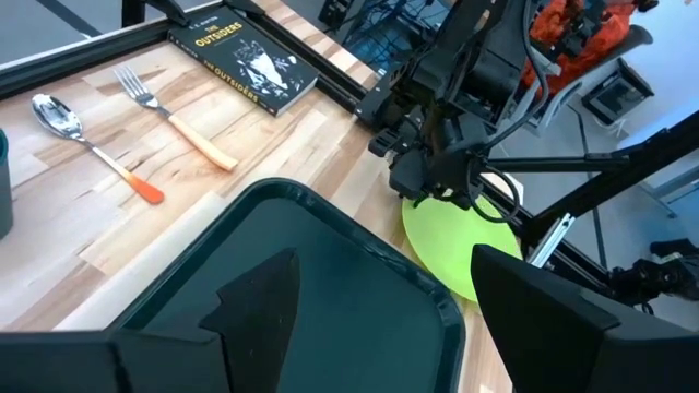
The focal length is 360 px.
If one sentence says the cup is not left of centre and another says the cup is not right of centre, which sentence is correct, the first or the second?
The second

In a sideways sweep starting at the far right edge of the camera view, does the gripper line up with the cup before or after its current spot?
After

